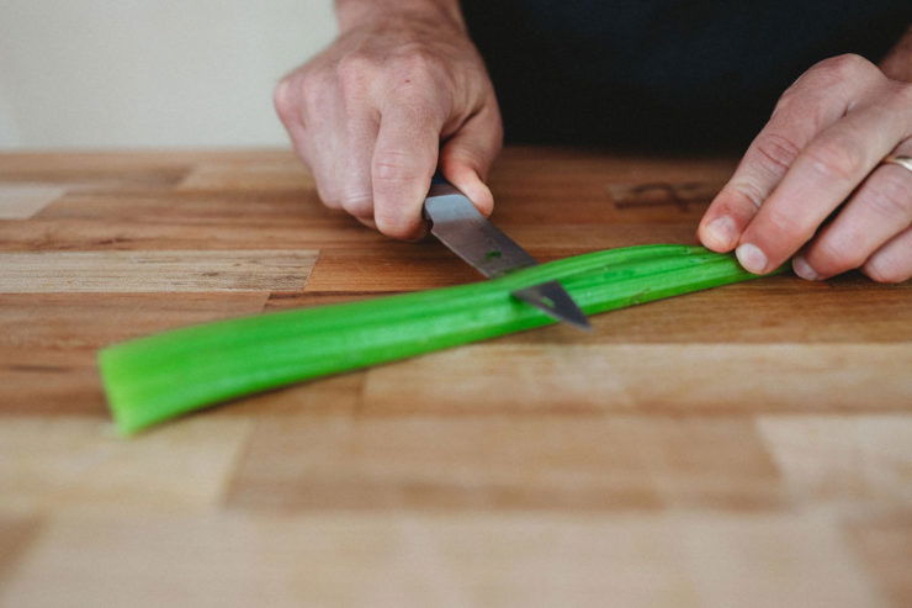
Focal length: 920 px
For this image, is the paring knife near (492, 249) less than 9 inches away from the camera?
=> no
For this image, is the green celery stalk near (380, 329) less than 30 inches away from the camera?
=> yes
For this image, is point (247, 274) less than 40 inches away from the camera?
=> yes
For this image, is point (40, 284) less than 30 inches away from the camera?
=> yes
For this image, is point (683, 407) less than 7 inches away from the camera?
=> no
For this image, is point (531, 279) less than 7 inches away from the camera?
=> no
